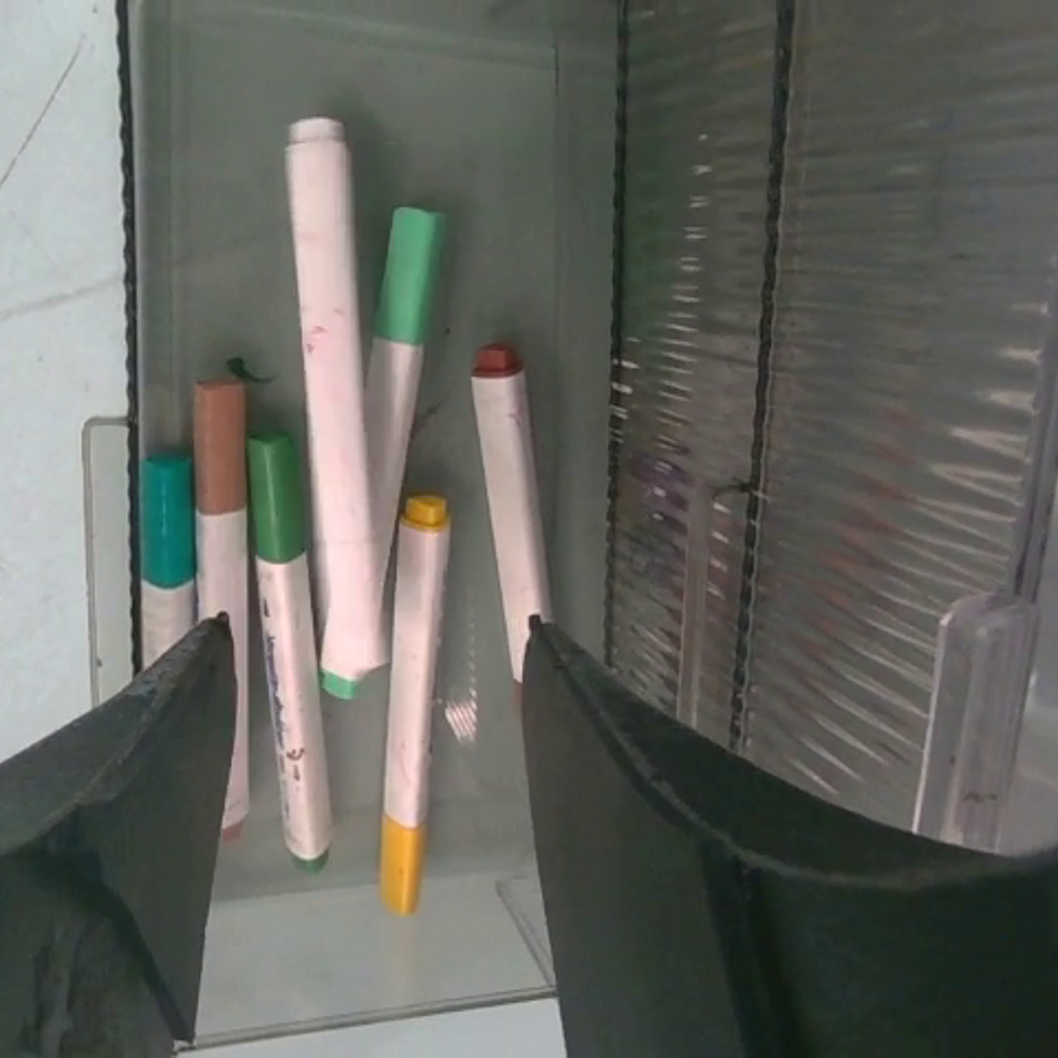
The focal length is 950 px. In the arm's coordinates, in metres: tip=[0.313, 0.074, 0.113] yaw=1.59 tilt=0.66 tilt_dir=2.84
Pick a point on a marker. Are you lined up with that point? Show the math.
Marker: pixel (281, 527)
Where the gripper would land if it went straight down: (294, 504)
Gap right in the picture ≈ -0.003 m
Gap up in the picture ≈ -0.006 m
Picture right, in the arm's axes = (cos(yaw), sin(yaw)) = (cos(1.59), sin(1.59)) = (-0.019, 1.000)
Picture up, in the arm's axes = (-sin(yaw), cos(yaw)) = (-1.000, -0.019)
Move = gap right × picture right + gap up × picture up = -0.003 × (-0.019, 1.000) + (-0.006) × (-1.000, -0.019) = (0.006, -0.003) m
Target = tip + move = (0.313, 0.074) + (0.006, -0.003) = (0.319, 0.071) m
Length of the move = √(0.006² + (-0.003)²) = 0.007 m
Lined up (within 0.02 m)? 0.007 < 0.02, so yes
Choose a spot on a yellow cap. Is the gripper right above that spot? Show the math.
Yellow cap: pixel (404, 838)
Where the gripper would land if it went straight down: (294, 504)
Gap right in the picture ≈ 0.030 m
Gap up in the picture ≈ -0.101 m
Picture right, in the arm's axes = (cos(yaw), sin(yaw)) = (cos(1.59), sin(1.59)) = (-0.019, 1.000)
Picture up, in the arm's axes = (-sin(yaw), cos(yaw)) = (-1.000, -0.019)
Move = gap right × picture right + gap up × picture up = 0.030 × (-0.019, 1.000) + (-0.101) × (-1.000, -0.019) = (0.100, 0.032) m
Target = tip + move = (0.313, 0.074) + (0.100, 0.032) = (0.413, 0.106) m
Length of the move = √(0.100² + 0.032²) = 0.105 m
Lined up (within 0.02 m)? 0.105 ≥ 0.02, so no
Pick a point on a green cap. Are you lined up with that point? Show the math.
Green cap: pixel (411, 274)
Where the gripper would land if it went straight down: (294, 504)
Gap right in the picture ≈ 0.028 m
Gap up in the picture ≈ 0.054 m
Picture right, in the arm's axes = (cos(yaw), sin(yaw)) = (cos(1.59), sin(1.59)) = (-0.019, 1.000)
Picture up, in the arm's axes = (-sin(yaw), cos(yaw)) = (-1.000, -0.019)
Move = gap right × picture right + gap up × picture up = 0.028 × (-0.019, 1.000) + 0.054 × (-1.000, -0.019) = (-0.055, 0.027) m
Target = tip + move = (0.313, 0.074) + (-0.055, 0.027) = (0.258, 0.101) m
Length of the move = √((-0.055)² + 0.027²) = 0.061 m
Lined up (within 0.02 m)? 0.061 ≥ 0.02, so no
